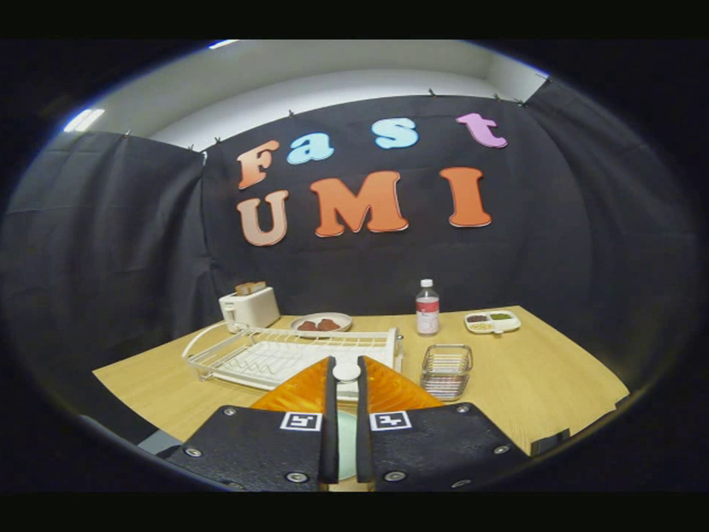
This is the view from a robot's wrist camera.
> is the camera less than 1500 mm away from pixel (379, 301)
yes
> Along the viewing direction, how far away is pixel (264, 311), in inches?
roughly 30.7 in
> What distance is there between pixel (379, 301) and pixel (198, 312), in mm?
roughly 889 mm
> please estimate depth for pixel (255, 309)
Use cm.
roughly 72.1 cm
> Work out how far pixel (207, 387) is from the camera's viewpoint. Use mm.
roughly 390 mm
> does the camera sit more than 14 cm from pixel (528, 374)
yes
